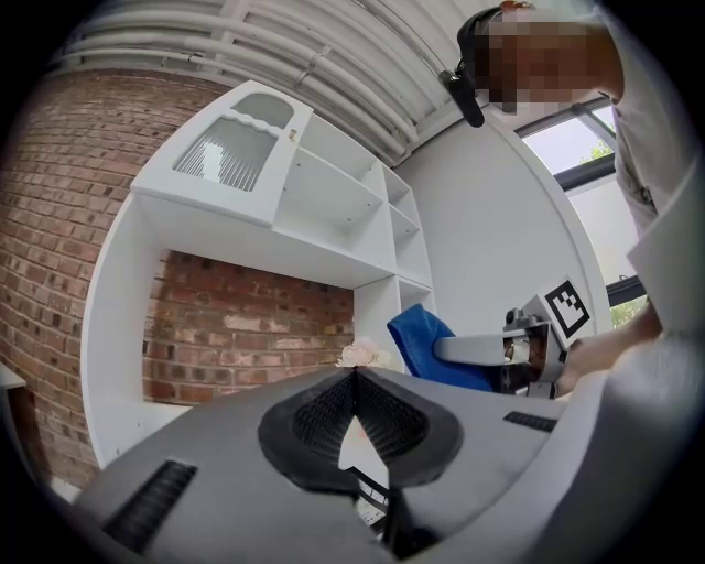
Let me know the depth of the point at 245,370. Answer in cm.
44.6 cm

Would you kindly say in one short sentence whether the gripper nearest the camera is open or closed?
The gripper nearest the camera appears closed, with its fingertips meeting.

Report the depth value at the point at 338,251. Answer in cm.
41.5 cm

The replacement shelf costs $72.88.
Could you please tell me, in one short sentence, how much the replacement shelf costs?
The replacement shelf costs $72.88.

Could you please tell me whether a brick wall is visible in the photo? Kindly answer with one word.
Yes

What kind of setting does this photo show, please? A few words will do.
Indoors, a room with white shelving

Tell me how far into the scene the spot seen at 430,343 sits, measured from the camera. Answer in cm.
16.8 cm

